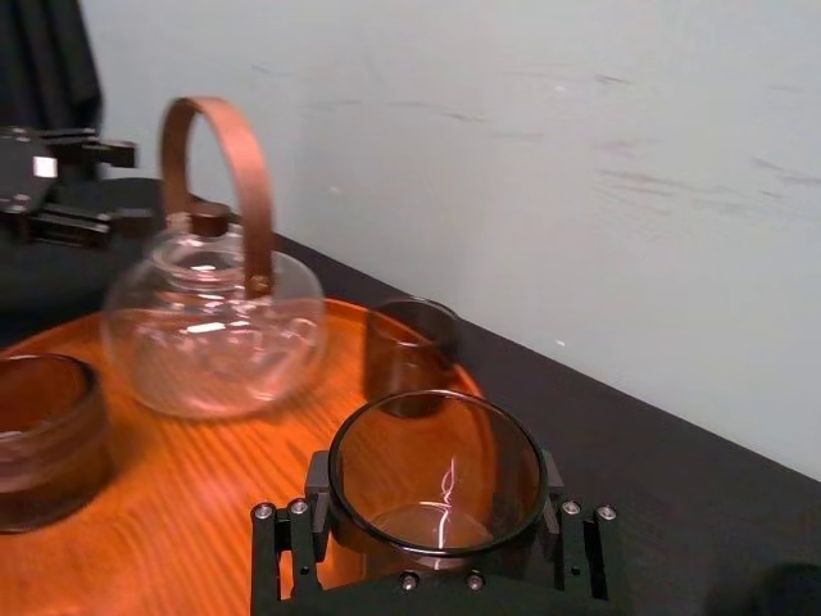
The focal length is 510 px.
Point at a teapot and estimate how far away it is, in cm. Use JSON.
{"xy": [212, 322], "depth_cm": 29.4}
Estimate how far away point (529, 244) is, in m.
0.431
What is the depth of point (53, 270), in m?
0.494
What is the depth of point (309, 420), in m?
0.333
